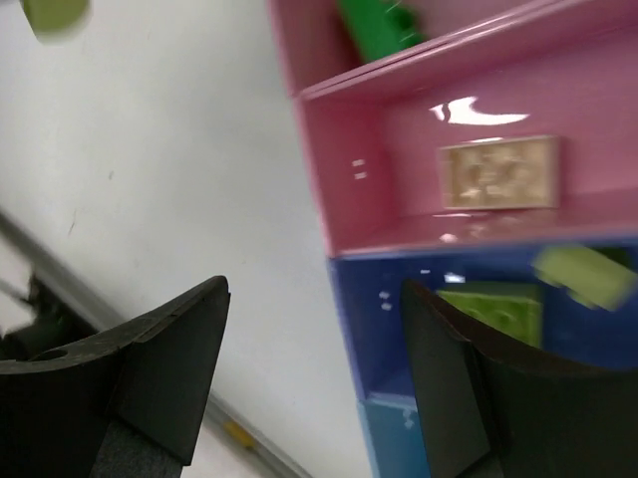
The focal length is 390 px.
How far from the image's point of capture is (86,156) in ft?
1.340

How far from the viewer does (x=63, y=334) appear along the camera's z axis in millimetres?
496

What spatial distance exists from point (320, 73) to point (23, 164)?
1.617 ft

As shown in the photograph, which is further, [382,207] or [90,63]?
[90,63]

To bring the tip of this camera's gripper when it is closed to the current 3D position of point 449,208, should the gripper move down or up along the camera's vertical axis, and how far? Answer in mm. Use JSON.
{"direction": "up", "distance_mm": 34}

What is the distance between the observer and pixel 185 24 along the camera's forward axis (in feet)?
0.951

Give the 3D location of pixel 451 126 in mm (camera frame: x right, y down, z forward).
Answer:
(65, -58, 207)

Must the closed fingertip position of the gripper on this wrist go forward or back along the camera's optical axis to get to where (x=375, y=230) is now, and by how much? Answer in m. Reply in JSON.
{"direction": "forward", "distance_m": 0.060}

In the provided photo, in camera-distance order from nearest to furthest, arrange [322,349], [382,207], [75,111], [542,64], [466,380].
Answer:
[466,380], [542,64], [382,207], [322,349], [75,111]

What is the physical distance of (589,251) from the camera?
0.160 metres

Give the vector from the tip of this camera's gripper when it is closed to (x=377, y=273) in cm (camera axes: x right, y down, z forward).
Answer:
(3.2, 0.1, 5.7)

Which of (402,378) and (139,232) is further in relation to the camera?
(139,232)

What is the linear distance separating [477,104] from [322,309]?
6.73 inches

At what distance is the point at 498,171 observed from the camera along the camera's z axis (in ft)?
0.596

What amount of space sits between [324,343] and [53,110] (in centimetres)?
38.7

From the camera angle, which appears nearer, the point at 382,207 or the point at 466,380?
the point at 466,380

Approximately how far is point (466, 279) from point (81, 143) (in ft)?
1.326

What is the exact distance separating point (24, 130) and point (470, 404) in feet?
1.896

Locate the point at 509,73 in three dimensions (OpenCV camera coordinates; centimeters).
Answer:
(8.8, -7.8, 18.6)

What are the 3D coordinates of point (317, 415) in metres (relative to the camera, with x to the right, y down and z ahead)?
(-0.008, 0.148, 0.320)

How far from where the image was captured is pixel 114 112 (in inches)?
14.29

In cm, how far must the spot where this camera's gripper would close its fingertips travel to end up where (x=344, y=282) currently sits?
3.8

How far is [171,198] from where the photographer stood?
1.147ft

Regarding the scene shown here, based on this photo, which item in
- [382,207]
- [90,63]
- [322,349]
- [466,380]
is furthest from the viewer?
[90,63]

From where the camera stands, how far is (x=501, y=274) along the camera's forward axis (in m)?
0.208

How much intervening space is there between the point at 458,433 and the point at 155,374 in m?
0.068

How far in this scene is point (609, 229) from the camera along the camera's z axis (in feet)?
0.438
